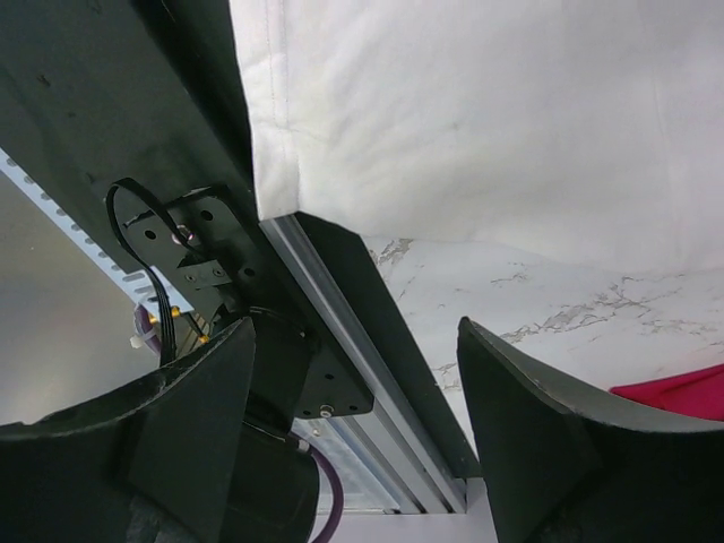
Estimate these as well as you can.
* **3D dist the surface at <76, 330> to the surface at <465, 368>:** 31.8 cm
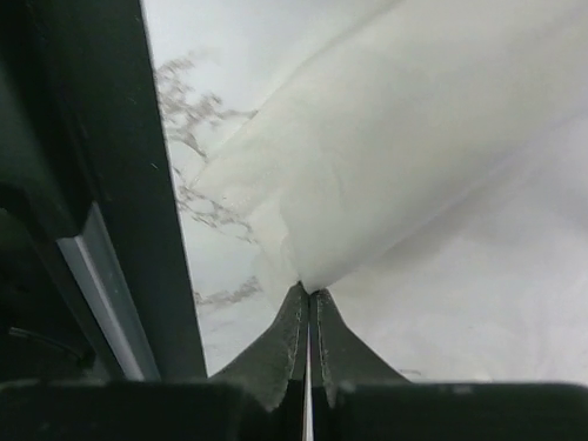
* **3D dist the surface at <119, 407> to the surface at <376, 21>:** 10.7 cm
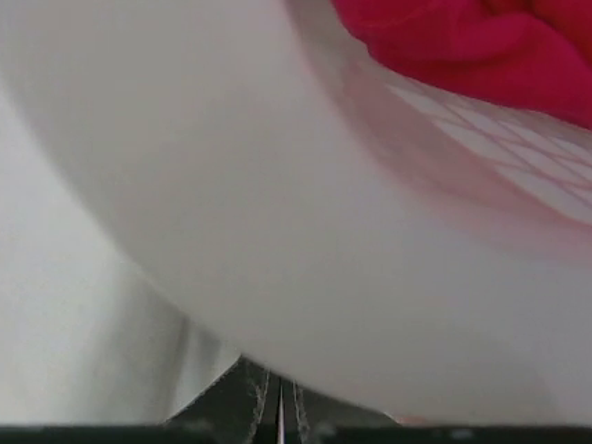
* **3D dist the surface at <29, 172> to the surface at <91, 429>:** 10.2 cm
